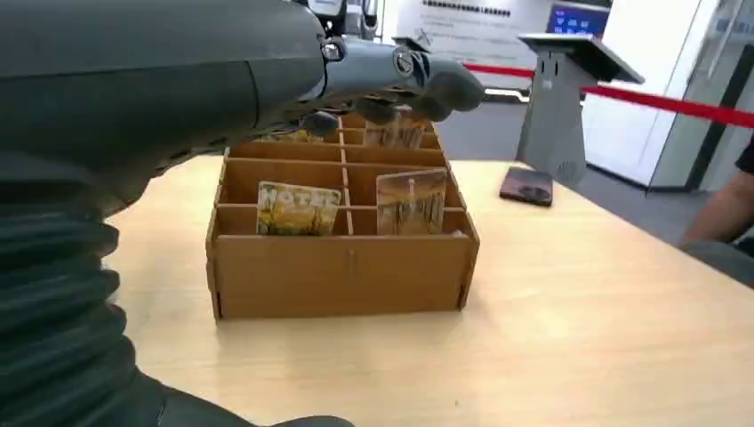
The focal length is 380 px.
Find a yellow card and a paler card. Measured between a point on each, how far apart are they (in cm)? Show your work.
Yellow card: at (299, 208), depth ≈ 27.5 cm
Paler card: at (410, 203), depth ≈ 30.6 cm
Gap in the image plane ≈ 8.2 cm
Depth gap = 30.6 - 27.5 = 3.1 cm
Distance = sqrt(gap in the image plane^2 + depth gap^2) = sqrt(8.2^2 + 3.1^2) = 8.8 cm
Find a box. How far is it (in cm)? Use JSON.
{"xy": [343, 271], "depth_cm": 30.0}
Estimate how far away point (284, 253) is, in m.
0.28
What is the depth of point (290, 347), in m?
0.28
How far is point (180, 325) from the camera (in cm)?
28.9
